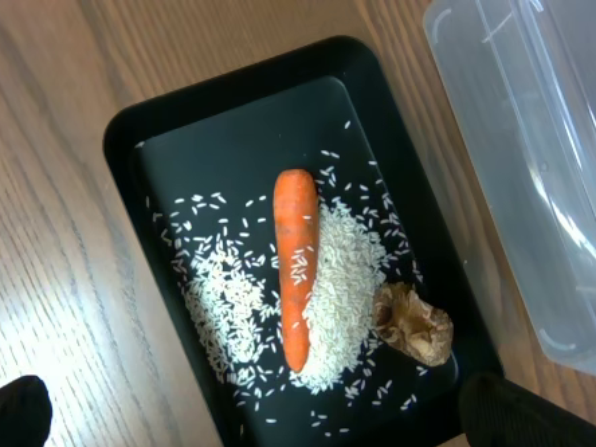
Question: With the carrot as the reference, is the black tray @ (x=204, y=141) to its left or right in the image?
Answer: left

Question: Is the 0.5 in finger gap too small to fit the carrot?
Answer: yes

